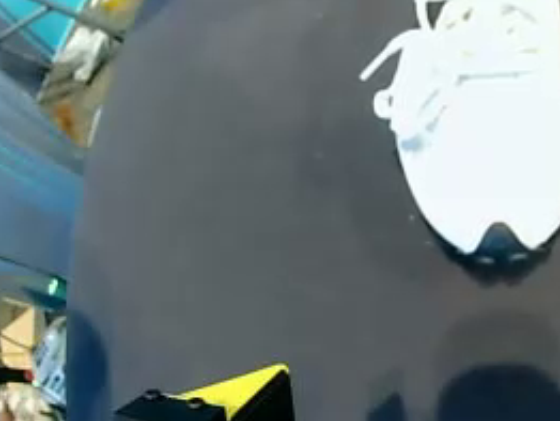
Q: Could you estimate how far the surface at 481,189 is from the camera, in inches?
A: About 7.3 inches
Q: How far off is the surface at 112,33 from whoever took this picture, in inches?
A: About 73.4 inches
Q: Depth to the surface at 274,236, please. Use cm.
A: About 29.4 centimetres
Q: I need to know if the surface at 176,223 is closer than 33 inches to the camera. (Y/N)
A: Y
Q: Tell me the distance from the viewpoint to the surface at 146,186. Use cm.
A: About 36.6 centimetres
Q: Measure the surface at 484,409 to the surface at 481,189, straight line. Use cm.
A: About 11.9 centimetres
